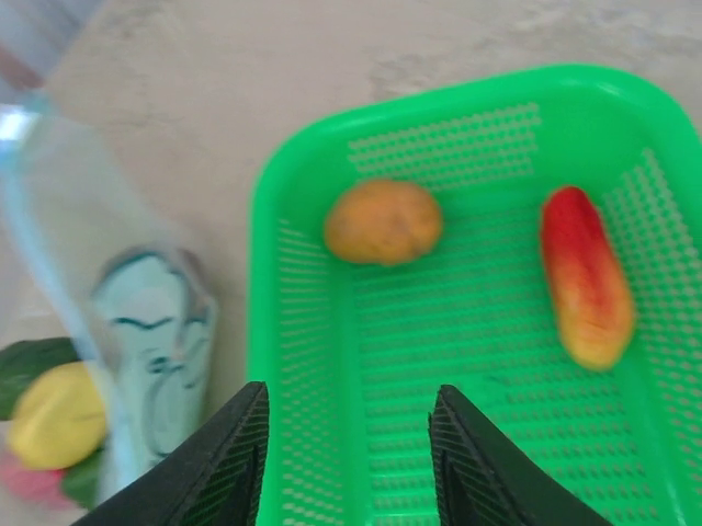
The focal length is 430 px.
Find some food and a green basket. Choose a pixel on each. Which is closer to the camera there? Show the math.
Food: pixel (593, 301), depth ≈ 26.4 cm
Green basket: pixel (357, 345), depth ≈ 33.2 cm
Depths: 26.4 < 33.2
Closer: food
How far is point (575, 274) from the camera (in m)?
0.273
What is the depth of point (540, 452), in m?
0.277
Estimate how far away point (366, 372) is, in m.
0.323
